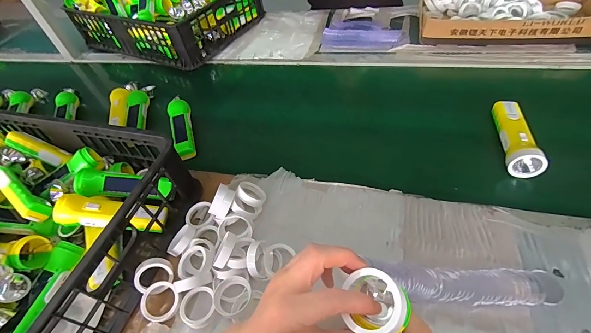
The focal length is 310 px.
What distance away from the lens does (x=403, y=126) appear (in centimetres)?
85.1

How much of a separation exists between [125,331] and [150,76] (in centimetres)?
71.7

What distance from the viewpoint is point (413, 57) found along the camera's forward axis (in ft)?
2.369

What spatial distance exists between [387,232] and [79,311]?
0.468 meters

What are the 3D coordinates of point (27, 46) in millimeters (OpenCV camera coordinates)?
(-906, -406, 1025)

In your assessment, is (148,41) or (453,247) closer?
(453,247)

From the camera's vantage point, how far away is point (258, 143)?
2.753 feet

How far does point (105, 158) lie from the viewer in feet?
1.916

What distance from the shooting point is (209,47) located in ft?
2.729

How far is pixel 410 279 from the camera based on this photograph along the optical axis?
0.417m

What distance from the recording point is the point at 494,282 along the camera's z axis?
0.407m

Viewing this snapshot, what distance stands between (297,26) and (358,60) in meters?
0.239

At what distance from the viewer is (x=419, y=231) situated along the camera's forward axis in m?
0.467

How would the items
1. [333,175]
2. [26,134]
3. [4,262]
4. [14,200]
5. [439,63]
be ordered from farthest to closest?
[333,175]
[439,63]
[26,134]
[14,200]
[4,262]

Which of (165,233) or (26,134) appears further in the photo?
(26,134)

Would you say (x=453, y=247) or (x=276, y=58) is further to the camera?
(x=276, y=58)

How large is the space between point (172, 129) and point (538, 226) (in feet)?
2.204

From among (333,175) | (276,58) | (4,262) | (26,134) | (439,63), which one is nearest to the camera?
(4,262)

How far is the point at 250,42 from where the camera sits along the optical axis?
2.837 ft

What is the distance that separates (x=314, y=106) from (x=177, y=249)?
0.558 m

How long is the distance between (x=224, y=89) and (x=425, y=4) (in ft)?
1.936

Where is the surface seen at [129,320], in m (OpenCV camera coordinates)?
(-0.234, 0.216, 0.433)

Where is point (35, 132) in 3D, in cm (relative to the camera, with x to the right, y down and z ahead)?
(-49.9, -6.6, 58.5)
